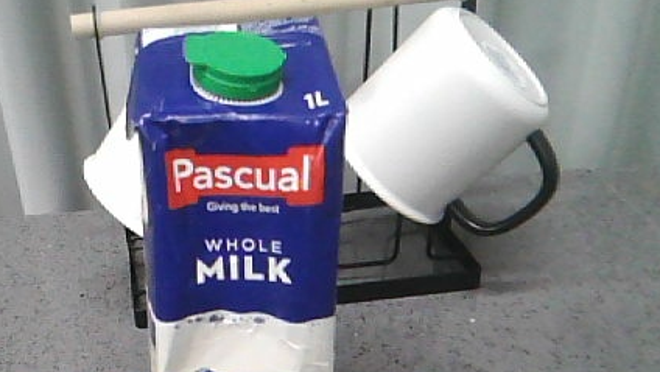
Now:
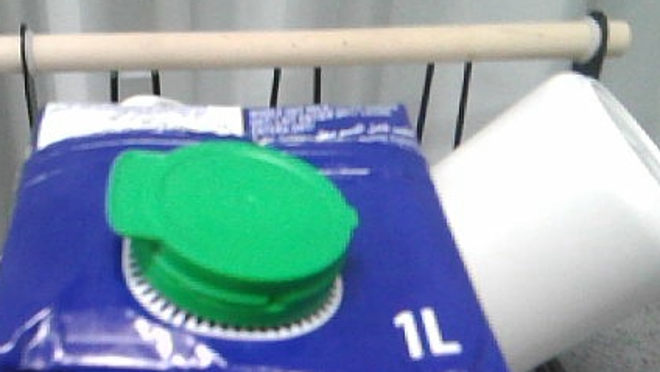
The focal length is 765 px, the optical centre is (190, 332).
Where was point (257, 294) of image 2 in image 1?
[246, 83]
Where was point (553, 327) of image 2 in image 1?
[448, 172]
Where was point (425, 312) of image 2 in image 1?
[316, 92]
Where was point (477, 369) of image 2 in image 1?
[334, 109]
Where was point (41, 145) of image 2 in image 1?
[144, 45]
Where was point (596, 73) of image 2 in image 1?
[473, 8]
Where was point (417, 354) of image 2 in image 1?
[312, 107]
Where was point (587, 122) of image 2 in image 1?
[454, 35]
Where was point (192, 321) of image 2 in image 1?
[220, 99]
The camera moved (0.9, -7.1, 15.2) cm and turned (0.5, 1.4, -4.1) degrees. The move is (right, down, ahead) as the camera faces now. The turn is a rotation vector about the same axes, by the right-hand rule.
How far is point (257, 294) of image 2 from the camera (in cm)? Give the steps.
Same point in image 1: (246, 83)
Lens distortion: small
With the camera's turn undone = (246, 83) rotated by (-0.5, -1.4, 4.1) degrees = (244, 95)
Parallax in y = 95 - 294 = -199 px
Pixels from centre = 95 - 332 = -237 px
Depth = (focal length * move down - pixels from centre * move ahead) / parallax = (765 * (-7.1) - (-237) * 15.2) / (-199) = (-5431.5 - (-3602.4)) / (-199) = -1829.1 / (-199) = 9.2 cm
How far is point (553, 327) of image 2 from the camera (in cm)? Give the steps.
Same point in image 1: (448, 172)
Lens distortion: small
With the camera's turn undone = (448, 172) rotated by (-0.5, -1.4, 4.1) degrees = (437, 198)
Parallax in y = 198 - 327 = -129 px
Pixels from centre = 198 - 332 = -134 px
Depth = (focal length * move down - pixels from centre * move ahead) / parallax = (765 * (-7.1) - (-134) * 15.2) / (-129) = (-5431.5 - (-2036.8)) / (-129) = -3394.7 / (-129) = 26.3 cm
